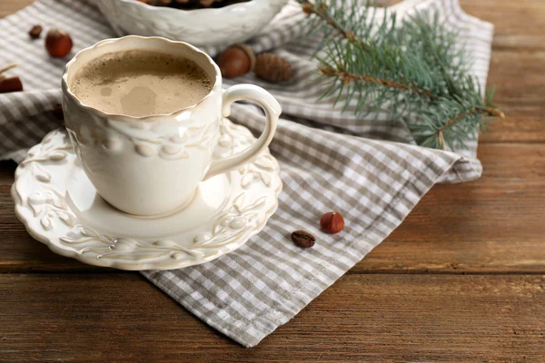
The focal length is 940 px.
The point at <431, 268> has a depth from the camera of 544 mm.
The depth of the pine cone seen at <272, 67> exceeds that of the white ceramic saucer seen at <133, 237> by 168 mm.
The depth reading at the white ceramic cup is 497 mm.
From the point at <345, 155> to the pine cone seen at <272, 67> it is 122 mm.
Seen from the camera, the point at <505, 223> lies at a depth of 579 mm.
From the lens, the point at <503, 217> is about 585 mm away.
